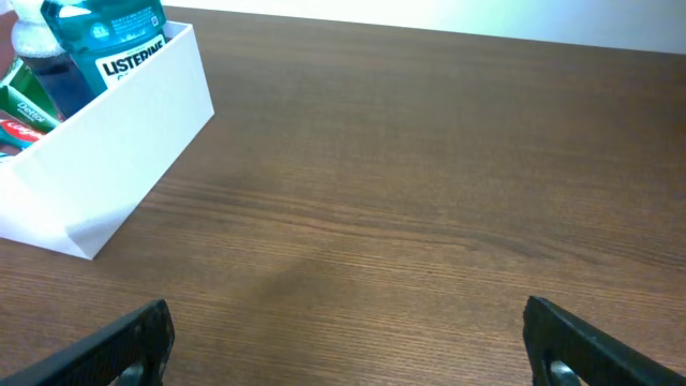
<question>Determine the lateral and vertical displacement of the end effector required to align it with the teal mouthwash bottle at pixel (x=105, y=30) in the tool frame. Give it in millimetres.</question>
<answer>Move the gripper 167 mm left and 74 mm up.</answer>
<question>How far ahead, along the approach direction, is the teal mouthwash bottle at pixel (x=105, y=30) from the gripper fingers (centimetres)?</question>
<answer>About 19.5 cm along the axis.</answer>
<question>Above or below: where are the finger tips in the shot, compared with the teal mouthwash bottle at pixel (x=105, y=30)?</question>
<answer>The finger tips appear below the teal mouthwash bottle at pixel (x=105, y=30) in the shot.</answer>
